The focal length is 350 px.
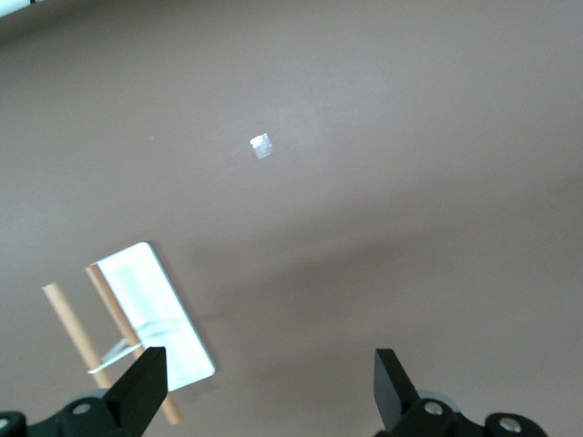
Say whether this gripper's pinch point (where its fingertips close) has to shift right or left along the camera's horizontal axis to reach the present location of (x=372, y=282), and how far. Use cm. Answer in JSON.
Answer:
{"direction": "right", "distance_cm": 12.6}

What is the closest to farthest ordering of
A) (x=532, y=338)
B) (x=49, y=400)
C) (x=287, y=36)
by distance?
1. (x=287, y=36)
2. (x=532, y=338)
3. (x=49, y=400)

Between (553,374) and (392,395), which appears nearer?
(392,395)

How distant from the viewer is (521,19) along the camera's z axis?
458 mm

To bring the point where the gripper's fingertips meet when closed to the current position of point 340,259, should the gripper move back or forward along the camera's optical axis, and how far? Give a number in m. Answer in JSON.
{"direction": "forward", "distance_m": 0.360}

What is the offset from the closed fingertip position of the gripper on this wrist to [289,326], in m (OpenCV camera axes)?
(0.002, 0.099, 0.382)

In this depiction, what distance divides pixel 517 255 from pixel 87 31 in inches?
27.20

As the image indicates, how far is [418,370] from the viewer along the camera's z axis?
1.789ft

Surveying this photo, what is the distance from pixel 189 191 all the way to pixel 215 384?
0.314 meters

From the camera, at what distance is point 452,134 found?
486mm

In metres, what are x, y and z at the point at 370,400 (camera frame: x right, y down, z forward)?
(0.121, 0.283, 0.558)

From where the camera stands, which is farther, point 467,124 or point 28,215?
point 28,215

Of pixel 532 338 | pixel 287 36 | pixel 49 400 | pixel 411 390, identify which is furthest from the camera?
pixel 49 400

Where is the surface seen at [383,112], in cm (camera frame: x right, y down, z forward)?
(12.3, -15.2, 48.7)

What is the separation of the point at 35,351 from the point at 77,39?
1.629ft

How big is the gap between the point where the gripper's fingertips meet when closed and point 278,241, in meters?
0.363

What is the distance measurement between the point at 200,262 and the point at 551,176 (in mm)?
518

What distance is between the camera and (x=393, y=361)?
0.135m

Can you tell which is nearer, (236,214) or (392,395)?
(392,395)

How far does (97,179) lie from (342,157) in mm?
366

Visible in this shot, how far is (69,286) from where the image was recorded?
0.557m

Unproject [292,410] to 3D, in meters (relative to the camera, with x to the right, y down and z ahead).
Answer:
(-0.002, 0.305, 0.569)

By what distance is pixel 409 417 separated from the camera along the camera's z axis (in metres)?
0.101

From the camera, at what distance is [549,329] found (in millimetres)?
522

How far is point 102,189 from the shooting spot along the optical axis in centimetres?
52.8

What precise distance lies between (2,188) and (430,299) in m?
0.673

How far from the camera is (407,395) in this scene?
0.375ft
